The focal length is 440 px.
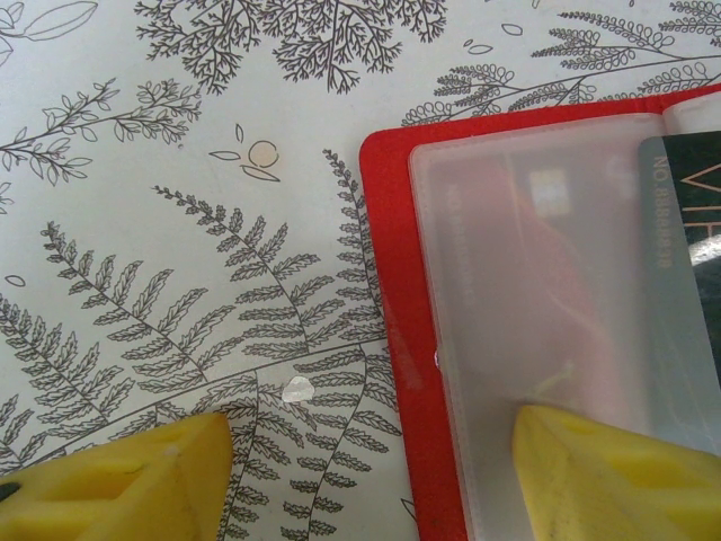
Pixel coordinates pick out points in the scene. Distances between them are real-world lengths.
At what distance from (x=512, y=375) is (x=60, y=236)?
114mm

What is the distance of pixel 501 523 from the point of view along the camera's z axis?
0.096m

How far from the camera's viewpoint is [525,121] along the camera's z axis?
105 mm

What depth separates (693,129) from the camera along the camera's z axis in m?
0.099

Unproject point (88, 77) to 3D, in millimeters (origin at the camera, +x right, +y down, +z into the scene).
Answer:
(-73, -51, 114)

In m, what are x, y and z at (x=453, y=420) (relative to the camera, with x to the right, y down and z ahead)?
(0.020, 0.034, 0.099)

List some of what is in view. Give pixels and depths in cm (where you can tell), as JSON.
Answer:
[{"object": "clear pocket", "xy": [530, 283]}, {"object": "fern-print table", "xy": [170, 283], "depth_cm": 10.6}, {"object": "red card holder", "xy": [389, 283], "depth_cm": 10.3}]

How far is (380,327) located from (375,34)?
0.076 m

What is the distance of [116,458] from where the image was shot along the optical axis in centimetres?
7.2

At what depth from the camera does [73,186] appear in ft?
0.361

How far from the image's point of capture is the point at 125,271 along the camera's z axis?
10.6 centimetres

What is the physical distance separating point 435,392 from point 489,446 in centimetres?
1.7

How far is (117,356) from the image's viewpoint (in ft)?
0.340

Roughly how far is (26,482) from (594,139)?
0.418 feet

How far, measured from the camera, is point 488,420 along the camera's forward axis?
0.323 ft
